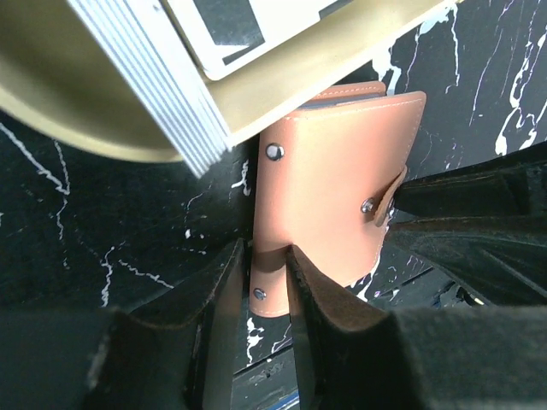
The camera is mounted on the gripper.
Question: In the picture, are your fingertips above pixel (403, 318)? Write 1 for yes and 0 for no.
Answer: 1.

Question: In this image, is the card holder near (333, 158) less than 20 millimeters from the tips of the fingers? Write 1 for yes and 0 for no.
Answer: 0

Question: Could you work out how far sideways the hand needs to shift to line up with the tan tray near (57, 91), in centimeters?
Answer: Estimate: 3.6 centimeters to the left.

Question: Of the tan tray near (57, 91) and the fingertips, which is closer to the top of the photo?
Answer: The tan tray near (57, 91) is nearer the top of the photo than the fingertips.

